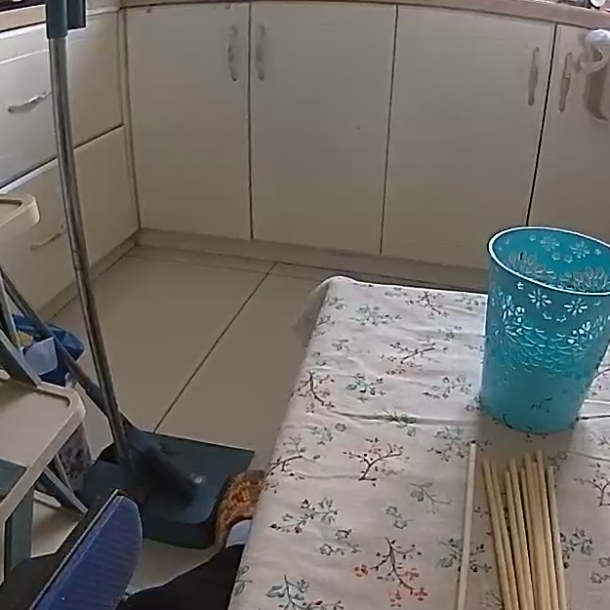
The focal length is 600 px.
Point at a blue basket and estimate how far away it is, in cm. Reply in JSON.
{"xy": [526, 367], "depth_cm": 50.8}
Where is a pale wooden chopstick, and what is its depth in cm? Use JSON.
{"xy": [471, 442], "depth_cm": 53.3}
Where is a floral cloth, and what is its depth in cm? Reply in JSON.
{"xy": [342, 601], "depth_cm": 37.8}
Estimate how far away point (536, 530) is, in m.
0.440
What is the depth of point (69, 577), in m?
0.080
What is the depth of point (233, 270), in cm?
168.1
